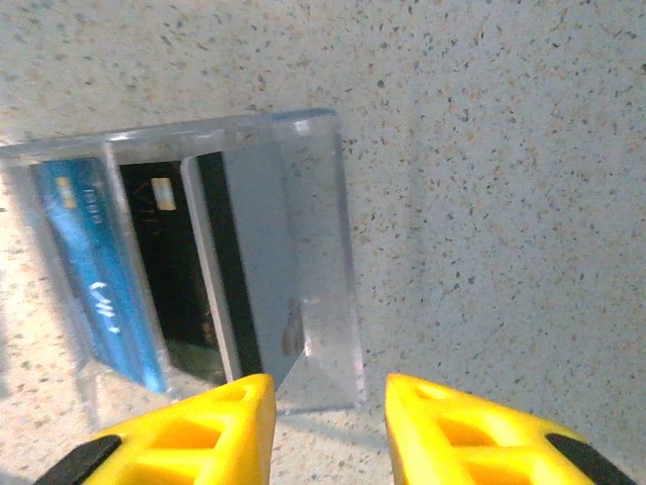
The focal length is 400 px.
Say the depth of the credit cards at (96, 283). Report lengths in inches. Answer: 5.7 inches
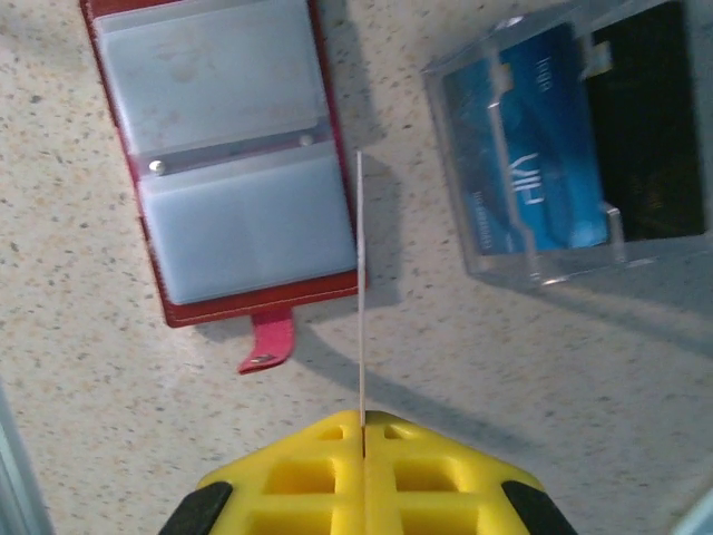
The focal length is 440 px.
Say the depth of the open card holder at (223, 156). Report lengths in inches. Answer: 8.0 inches
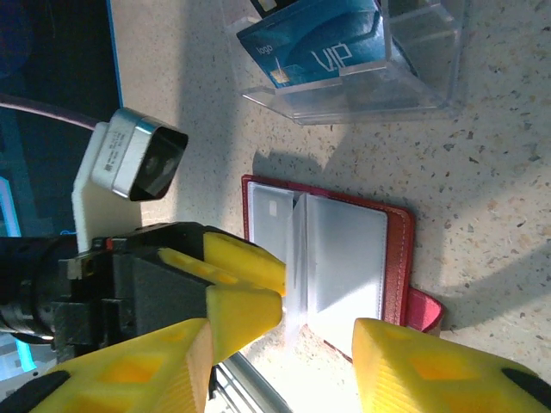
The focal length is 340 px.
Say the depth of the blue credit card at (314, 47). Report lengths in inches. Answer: 5.9 inches
